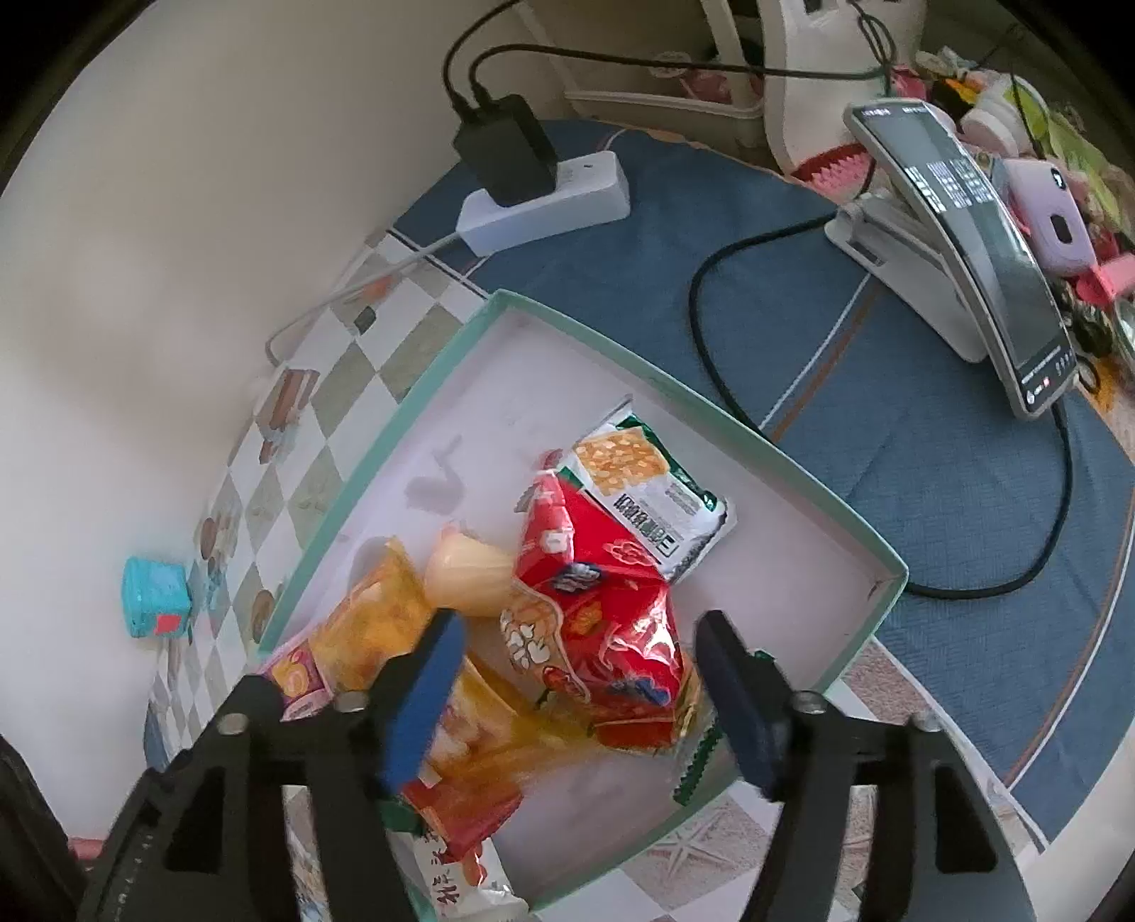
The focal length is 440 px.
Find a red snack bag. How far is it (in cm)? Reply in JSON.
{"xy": [589, 619], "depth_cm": 14.1}
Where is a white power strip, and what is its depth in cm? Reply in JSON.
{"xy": [593, 193], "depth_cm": 21.8}
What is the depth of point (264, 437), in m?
0.34
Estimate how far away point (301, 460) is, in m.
0.30
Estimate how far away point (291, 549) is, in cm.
28.3
